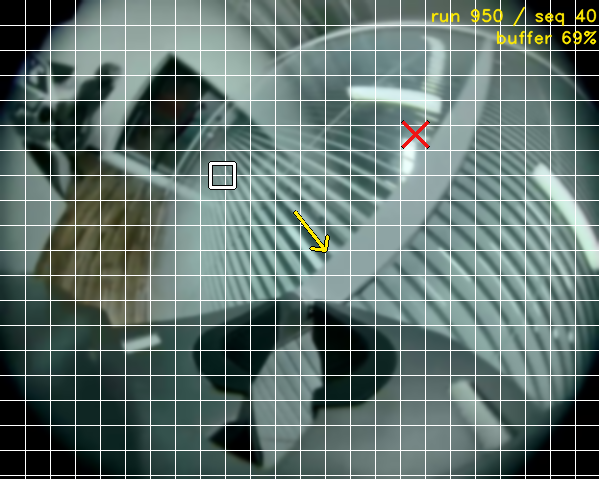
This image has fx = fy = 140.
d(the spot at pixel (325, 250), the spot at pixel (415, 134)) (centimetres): 20
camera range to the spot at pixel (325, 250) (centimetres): 16
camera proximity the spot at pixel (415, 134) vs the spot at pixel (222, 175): spot at pixel (415, 134)
